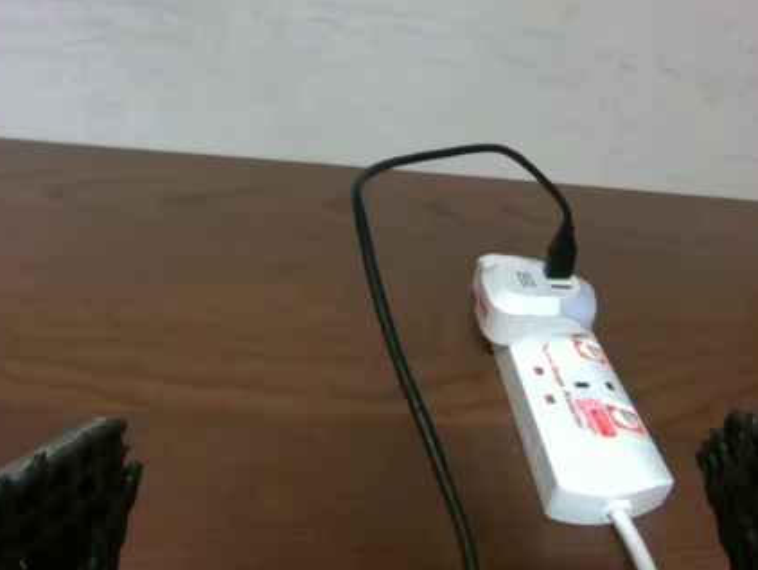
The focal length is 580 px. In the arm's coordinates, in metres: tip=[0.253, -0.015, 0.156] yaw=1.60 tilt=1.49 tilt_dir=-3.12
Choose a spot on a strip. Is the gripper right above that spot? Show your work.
Strip: at (579, 410)
Going straight down, the gripper lands: below the picture
Error right in the picture ≈ 0.108 m
Error up in the picture ≈ 0.166 m
Picture right, in the arm's axes = (cos(yaw), sin(yaw)) = (cos(1.60), sin(1.60)) = (-0.029, 1.000)
Picture up, in the arm's axes = (-sin(yaw), cos(yaw)) = (-1.000, -0.029)
Move = error right × picture right + error up × picture up = 0.108 × (-0.029, 1.000) + 0.166 × (-1.000, -0.029) = (-0.169, 0.103) m
New position = tip + move = (0.253, -0.015) + (-0.169, 0.103) = (0.084, 0.088) m
Length of the move = √((-0.169)² + 0.103²) = 0.198 m
Lined up (within 0.02 m)? 0.198 ≥ 0.02, so no
